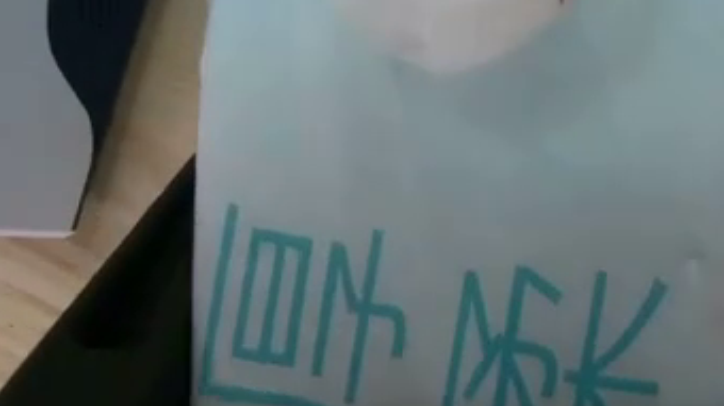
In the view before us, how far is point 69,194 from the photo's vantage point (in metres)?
0.170

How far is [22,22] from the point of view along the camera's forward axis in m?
0.139

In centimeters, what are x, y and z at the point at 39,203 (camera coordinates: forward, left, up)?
(16.1, 7.0, 0.0)

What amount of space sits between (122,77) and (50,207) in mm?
35

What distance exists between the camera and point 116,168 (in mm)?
181

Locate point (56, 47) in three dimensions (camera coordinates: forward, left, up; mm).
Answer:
(149, 63, 33)

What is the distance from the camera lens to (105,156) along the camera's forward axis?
182mm

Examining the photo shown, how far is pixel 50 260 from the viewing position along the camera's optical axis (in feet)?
0.605

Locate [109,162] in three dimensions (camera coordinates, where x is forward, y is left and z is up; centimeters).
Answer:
(18.1, 6.3, 1.0)

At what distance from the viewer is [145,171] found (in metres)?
0.179

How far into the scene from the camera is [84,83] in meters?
0.161

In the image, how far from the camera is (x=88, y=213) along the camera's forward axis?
7.19 inches

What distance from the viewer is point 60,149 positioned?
0.161 m

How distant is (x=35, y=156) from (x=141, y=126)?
0.097 feet
